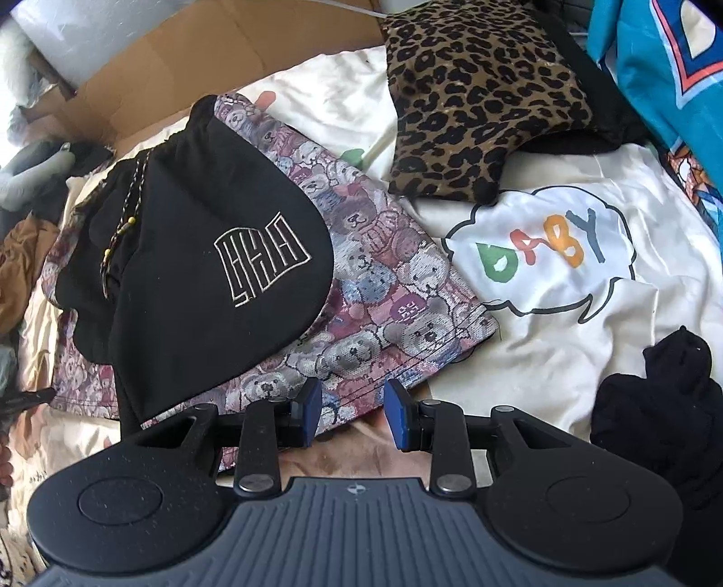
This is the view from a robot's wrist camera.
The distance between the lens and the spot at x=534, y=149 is 25.7 cm.
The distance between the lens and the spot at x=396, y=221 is 26.1 cm.
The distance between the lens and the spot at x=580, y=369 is 19.2 cm.
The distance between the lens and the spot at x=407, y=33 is 28.1 cm.
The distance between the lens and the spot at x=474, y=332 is 22.0 cm.
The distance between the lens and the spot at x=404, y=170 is 27.3 cm.
